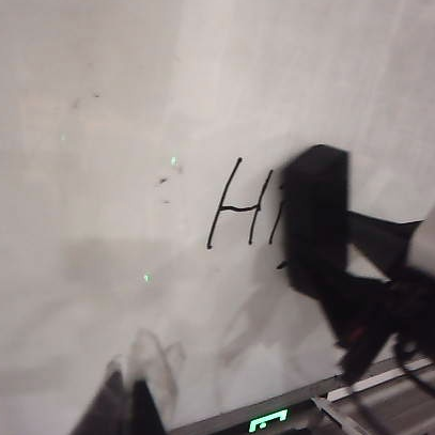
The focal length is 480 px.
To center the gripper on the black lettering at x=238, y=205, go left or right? Right.
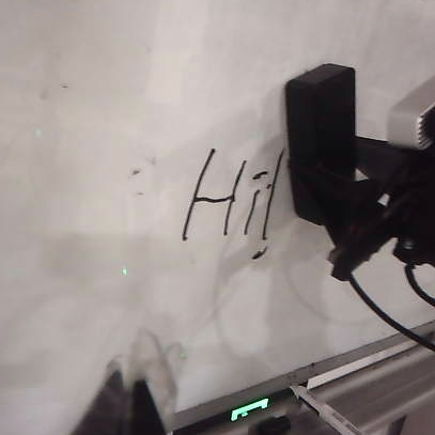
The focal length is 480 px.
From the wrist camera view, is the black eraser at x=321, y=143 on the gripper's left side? No.
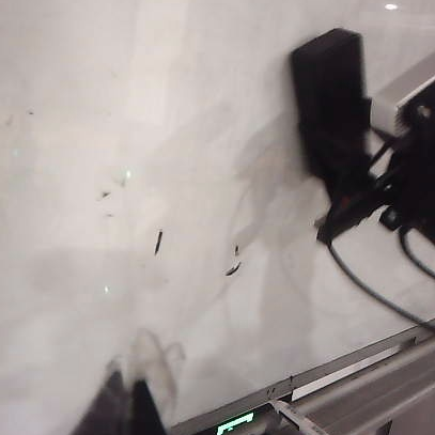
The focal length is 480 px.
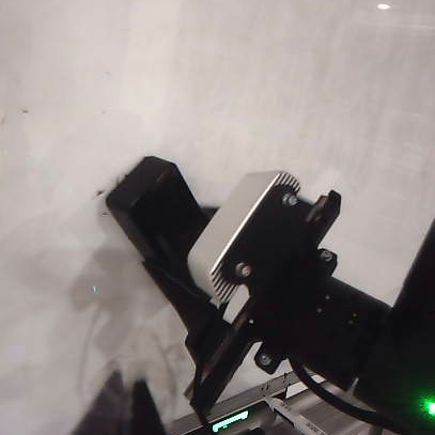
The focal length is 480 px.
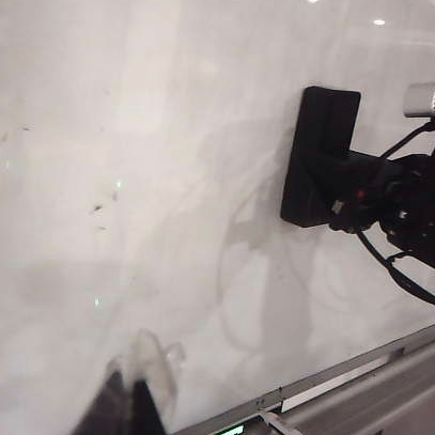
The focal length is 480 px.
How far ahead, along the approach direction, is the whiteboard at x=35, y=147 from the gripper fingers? 8in.
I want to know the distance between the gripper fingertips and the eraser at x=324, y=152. 13in.
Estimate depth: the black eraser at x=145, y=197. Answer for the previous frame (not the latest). 12in.
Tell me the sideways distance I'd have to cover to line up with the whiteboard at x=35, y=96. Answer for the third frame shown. Left 3in.
